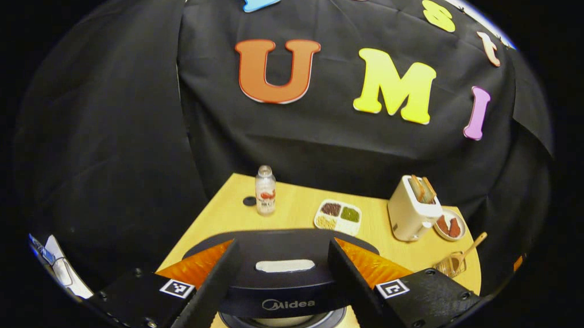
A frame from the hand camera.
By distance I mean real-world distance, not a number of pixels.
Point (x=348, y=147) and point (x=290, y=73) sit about 39.0 cm from each other.
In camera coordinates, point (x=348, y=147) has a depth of 69.1 cm.
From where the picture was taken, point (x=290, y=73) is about 58.5 cm away.
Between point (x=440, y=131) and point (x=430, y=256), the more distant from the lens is point (x=440, y=131).
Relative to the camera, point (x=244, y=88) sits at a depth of 62.6 cm.
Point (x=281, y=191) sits 68.7 cm from the camera.
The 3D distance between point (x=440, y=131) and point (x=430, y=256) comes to 56.3 cm.
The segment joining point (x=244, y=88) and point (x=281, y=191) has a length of 46.9 cm.
